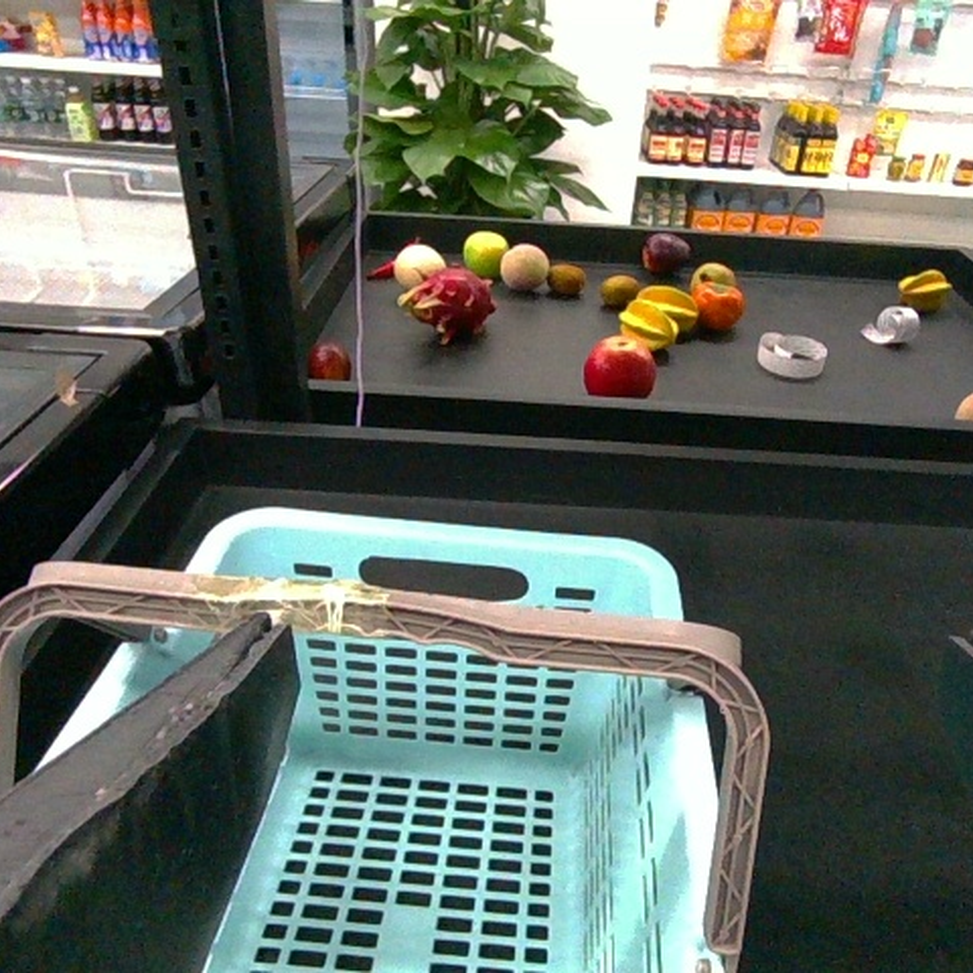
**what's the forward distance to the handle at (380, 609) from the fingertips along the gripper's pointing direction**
That'd be 5.6 inches.

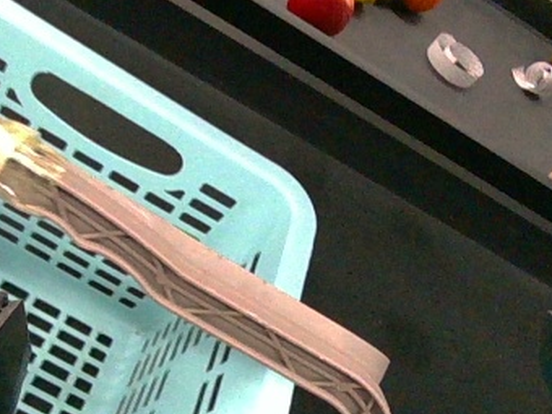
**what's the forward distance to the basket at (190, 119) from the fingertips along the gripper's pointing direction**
That'd be 11.8 inches.

